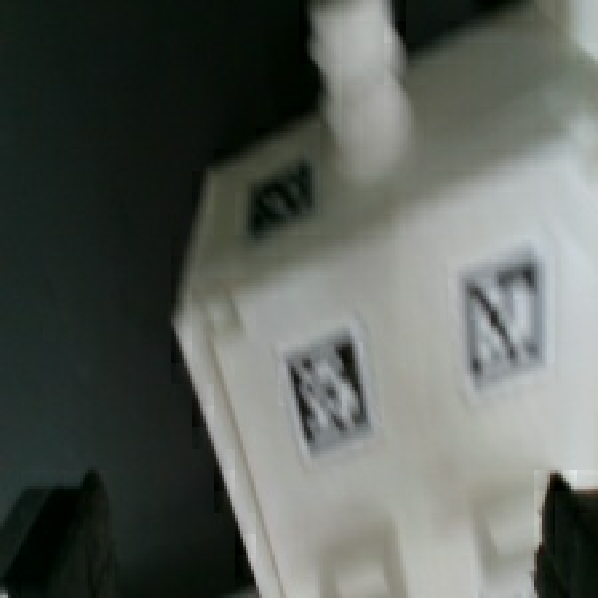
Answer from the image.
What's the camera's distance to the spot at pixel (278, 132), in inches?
I'd say 6.3 inches.
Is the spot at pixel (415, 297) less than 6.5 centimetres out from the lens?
Nope
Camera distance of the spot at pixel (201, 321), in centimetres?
Depth: 11.8 centimetres.
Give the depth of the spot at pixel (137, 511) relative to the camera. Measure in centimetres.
About 22.3 centimetres.
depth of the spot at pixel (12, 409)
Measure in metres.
0.203 metres or so.
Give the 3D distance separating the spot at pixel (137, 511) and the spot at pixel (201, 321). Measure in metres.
Close to 0.134 metres.
